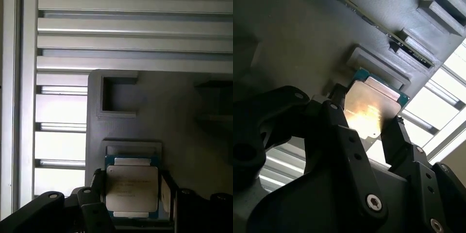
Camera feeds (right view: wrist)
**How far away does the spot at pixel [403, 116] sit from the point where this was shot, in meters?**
0.206 m

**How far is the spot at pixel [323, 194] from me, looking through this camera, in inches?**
2.6 in

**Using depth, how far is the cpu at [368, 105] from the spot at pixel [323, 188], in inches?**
3.3 in

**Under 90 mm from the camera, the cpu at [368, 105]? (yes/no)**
no

